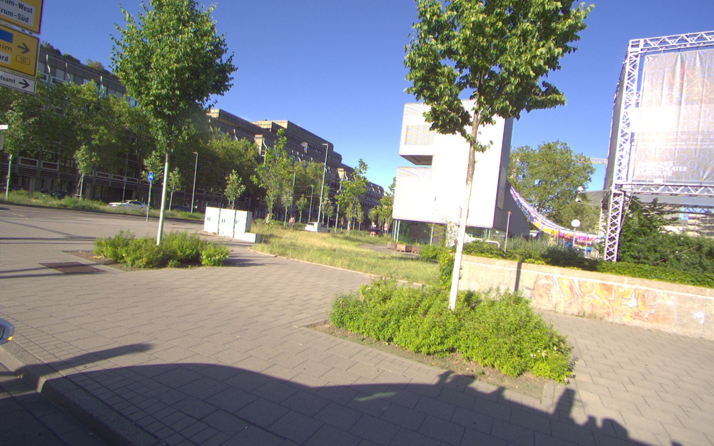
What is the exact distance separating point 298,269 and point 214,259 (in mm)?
2113

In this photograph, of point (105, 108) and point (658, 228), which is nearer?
point (658, 228)

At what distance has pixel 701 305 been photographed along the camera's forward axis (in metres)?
6.77

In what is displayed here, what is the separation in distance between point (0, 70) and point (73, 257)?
519cm

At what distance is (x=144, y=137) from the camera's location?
62.9 meters

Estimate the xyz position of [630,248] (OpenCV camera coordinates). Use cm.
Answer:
(1027, 55, 1389)

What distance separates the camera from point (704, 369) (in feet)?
16.3

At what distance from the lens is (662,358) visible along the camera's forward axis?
5281mm

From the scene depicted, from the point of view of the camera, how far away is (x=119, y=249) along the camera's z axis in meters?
7.66

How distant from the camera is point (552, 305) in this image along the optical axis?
313 inches

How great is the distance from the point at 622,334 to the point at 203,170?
70.8 meters

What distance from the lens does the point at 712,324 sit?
6673 millimetres

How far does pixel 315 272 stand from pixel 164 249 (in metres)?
3.52

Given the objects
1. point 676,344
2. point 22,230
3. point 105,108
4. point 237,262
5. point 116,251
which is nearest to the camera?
point 676,344

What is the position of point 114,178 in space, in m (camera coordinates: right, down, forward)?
(-42.94, -9.22, 64.46)

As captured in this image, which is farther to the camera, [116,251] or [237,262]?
[237,262]

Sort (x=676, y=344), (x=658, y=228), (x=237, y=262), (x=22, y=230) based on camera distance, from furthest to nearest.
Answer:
(x=658, y=228) > (x=22, y=230) > (x=237, y=262) > (x=676, y=344)

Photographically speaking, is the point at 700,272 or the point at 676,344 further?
the point at 700,272

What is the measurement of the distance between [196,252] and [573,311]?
8.49 metres

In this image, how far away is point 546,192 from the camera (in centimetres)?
6512

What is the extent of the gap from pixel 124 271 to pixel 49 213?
66.2 feet

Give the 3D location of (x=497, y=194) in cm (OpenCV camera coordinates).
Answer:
(1204, -319, 3175)

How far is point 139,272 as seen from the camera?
706cm
